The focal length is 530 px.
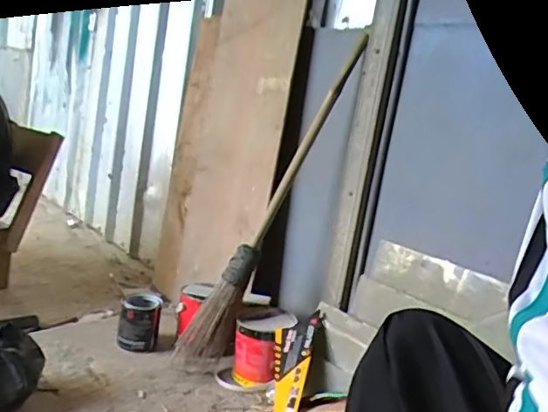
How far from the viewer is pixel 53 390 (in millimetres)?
1166

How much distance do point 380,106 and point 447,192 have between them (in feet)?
0.84

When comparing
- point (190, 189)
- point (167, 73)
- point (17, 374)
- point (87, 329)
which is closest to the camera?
point (17, 374)

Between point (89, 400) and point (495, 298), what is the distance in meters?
0.89

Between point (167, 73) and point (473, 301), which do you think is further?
point (167, 73)

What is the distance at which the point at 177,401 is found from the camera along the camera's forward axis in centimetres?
118.2

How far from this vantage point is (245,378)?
1245mm

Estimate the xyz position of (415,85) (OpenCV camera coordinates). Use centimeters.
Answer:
(33.1, -28.2, 124.1)

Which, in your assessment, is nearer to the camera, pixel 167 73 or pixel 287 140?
pixel 287 140

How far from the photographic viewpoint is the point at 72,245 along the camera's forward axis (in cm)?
239.3

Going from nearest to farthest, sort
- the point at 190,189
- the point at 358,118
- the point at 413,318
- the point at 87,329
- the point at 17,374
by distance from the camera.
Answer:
the point at 413,318, the point at 17,374, the point at 358,118, the point at 87,329, the point at 190,189

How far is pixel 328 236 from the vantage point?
143.1 cm

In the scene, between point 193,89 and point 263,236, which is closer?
point 263,236

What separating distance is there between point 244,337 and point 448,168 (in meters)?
0.62

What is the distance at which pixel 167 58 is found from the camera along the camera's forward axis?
2414mm

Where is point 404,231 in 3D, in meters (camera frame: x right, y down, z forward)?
(0.307, 0.061, 1.253)

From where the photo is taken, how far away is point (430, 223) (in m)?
1.23

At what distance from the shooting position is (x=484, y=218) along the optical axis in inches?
46.08

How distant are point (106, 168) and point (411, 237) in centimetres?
148.5

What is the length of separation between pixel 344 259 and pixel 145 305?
530 millimetres

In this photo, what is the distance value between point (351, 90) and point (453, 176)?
1.088 ft

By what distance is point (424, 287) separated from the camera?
1.16 metres

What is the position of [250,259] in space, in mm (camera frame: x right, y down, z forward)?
(-58, 134, 1332)
